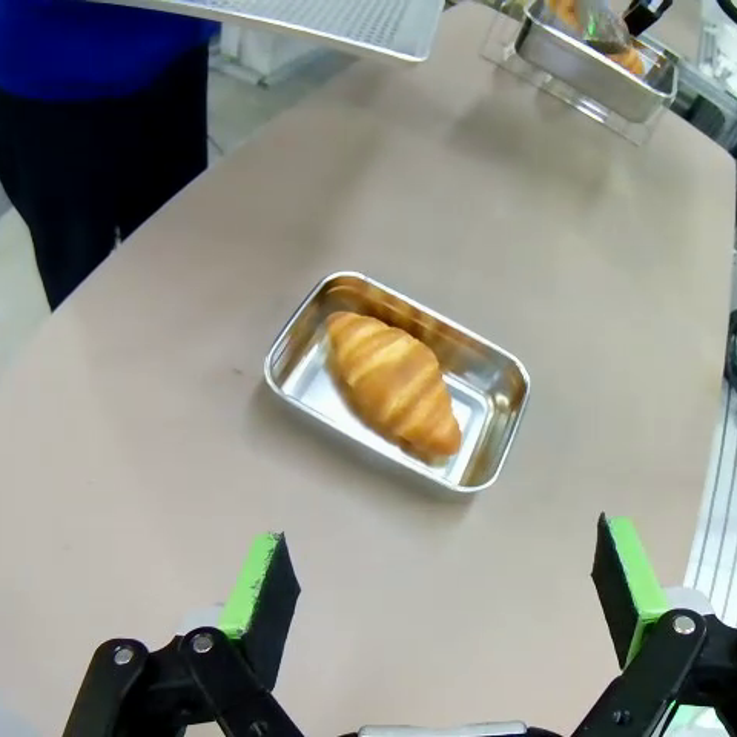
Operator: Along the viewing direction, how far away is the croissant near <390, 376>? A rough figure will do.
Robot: about 16 inches
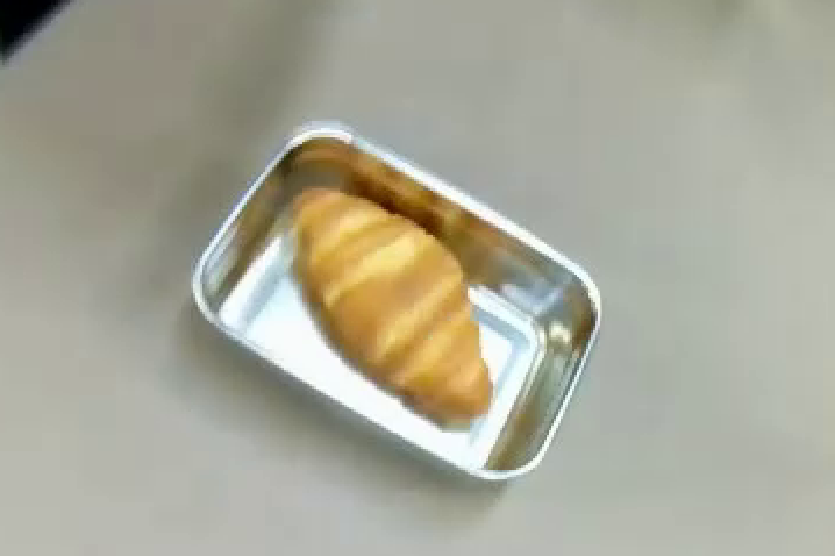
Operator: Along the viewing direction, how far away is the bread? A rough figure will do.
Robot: about 16 inches
